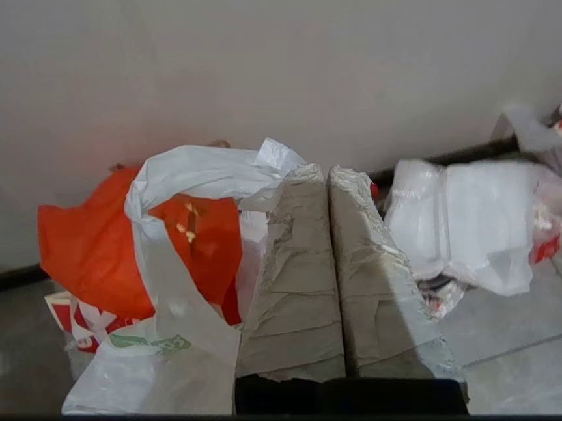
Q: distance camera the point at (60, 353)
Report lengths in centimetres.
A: 74.1 centimetres from the camera.
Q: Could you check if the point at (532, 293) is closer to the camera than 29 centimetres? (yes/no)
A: no
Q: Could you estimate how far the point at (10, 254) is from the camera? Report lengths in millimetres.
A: Estimated at 734 millimetres.
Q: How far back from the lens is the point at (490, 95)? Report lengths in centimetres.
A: It's about 70.8 centimetres away.
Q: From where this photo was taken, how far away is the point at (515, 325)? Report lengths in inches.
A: 27.9 inches.
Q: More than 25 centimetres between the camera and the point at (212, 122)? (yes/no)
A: yes
